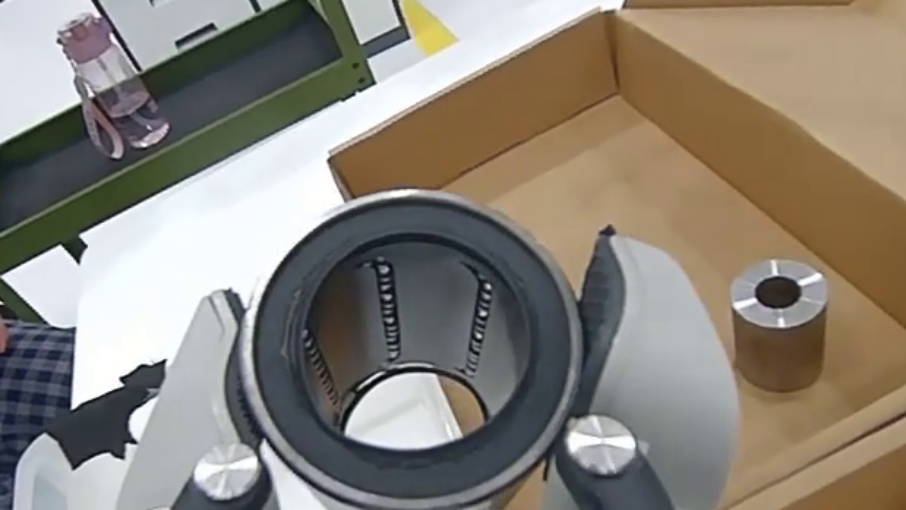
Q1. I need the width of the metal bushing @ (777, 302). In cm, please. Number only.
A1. 3.7

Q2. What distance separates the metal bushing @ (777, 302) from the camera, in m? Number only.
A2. 0.304

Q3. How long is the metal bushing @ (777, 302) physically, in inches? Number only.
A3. 2.4

